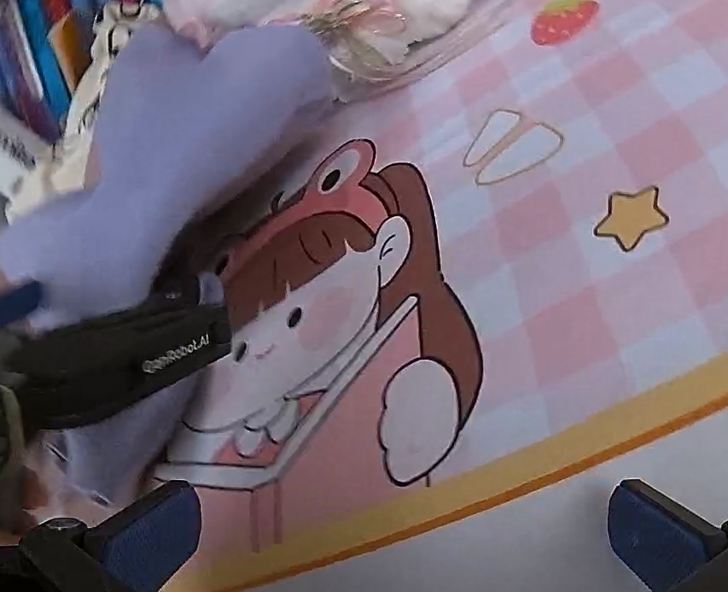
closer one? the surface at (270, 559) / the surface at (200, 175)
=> The surface at (270, 559)
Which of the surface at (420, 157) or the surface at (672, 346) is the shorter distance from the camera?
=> The surface at (672, 346)
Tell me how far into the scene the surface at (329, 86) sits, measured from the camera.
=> 12.2 inches
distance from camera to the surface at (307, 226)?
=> 12.7 inches
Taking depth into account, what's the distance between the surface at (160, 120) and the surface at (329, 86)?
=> 3.4 inches
